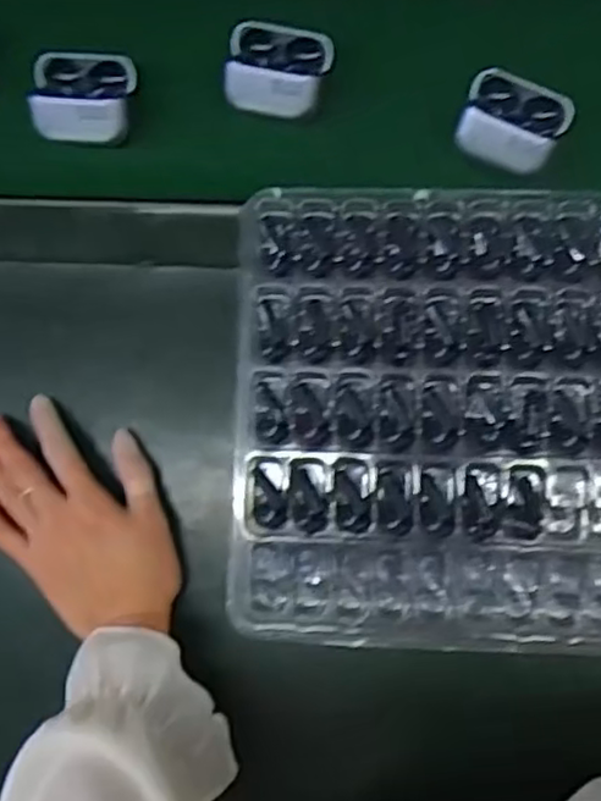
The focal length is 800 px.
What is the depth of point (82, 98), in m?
0.49
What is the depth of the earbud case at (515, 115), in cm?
48.8
